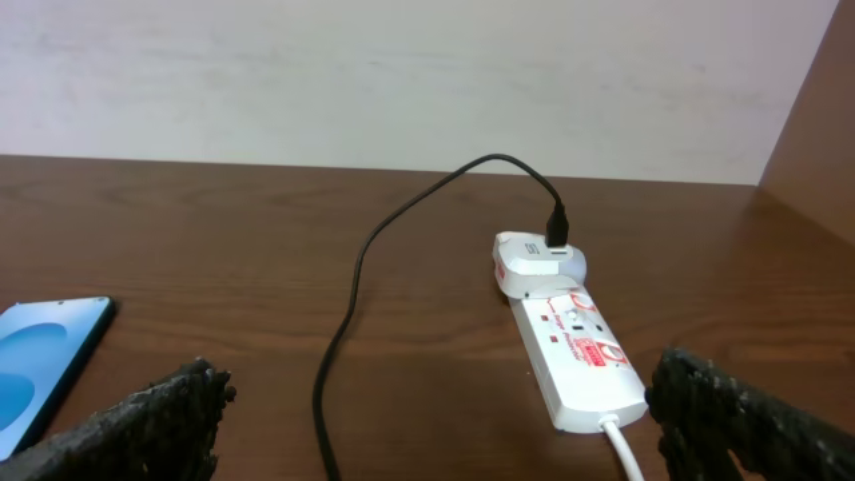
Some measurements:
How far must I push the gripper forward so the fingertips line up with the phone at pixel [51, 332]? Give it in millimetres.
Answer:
around 180 millimetres
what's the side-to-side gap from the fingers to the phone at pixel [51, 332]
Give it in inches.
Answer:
10.6 inches left
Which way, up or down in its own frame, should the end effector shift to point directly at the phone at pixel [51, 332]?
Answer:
down
